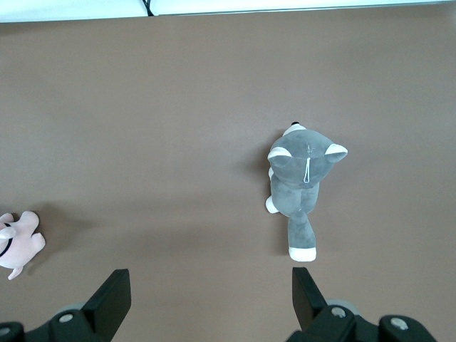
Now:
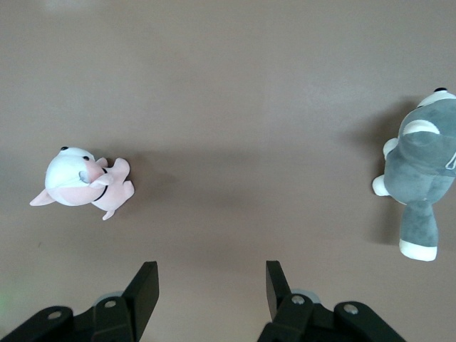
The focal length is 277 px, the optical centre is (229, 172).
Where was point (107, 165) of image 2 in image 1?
[12, 220]
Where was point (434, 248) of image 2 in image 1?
[313, 248]
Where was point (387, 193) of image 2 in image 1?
[277, 210]
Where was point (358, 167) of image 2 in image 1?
[251, 191]
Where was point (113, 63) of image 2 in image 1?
[15, 119]
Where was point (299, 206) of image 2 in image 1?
[208, 233]
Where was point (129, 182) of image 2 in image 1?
[38, 234]
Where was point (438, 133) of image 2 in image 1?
[290, 156]
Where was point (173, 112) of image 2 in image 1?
[81, 160]
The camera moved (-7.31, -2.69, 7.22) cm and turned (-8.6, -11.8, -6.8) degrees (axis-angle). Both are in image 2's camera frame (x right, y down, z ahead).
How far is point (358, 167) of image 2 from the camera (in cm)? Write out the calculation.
Same point in image 1: (251, 191)
Lens distortion: small
Without the rotation = (251, 191) rotated by (8.6, 11.8, 6.8) degrees = (310, 155)
Shift in x = 310 − 358 = -48 px
Pixels from centre = 310 − 229 = 81 px
Depth = (focal length × move right − pixels from centre × move ahead) ÷ shift = (277 × (-7.31) − 81 × 7.22) ÷ (-48) = (-2024.87 − 584.82) ÷ (-48) = -2609.69 ÷ (-48) = 54.4 cm
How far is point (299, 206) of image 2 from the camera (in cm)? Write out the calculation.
Same point in image 1: (208, 233)
Lens distortion: small
Without the rotation = (208, 233) rotated by (8.6, 11.8, 6.8) degrees = (261, 191)
Shift in x = 261 − 299 = -38 px
Pixels from centre = 261 − 229 = 32 px
Depth = (focal length × move right − pixels from centre × move ahead) ÷ shift = (277 × (-7.31) − 32 × 7.22) ÷ (-38) = (-2024.87 − 231.04) ÷ (-38) = -2255.91 ÷ (-38) = 59.4 cm
